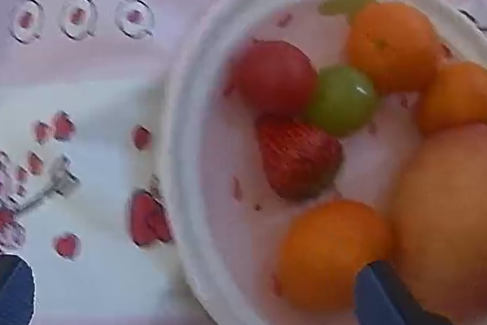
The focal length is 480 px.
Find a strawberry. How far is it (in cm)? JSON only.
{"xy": [299, 155], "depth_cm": 17.6}
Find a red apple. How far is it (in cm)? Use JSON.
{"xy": [477, 208], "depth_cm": 14.1}
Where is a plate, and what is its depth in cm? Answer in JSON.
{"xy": [226, 215], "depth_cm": 18.2}
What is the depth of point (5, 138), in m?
0.175
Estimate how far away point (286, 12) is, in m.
0.208
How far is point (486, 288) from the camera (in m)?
0.143
